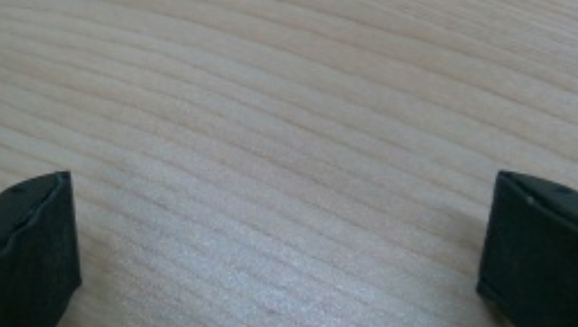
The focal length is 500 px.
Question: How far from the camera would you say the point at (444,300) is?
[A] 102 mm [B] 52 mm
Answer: A

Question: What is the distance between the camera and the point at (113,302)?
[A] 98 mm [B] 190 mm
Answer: A

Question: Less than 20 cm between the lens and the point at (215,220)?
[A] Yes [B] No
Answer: A

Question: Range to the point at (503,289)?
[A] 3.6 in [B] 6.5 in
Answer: A

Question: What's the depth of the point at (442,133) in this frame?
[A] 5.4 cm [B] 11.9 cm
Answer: B

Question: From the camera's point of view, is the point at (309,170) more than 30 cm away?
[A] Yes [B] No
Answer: B

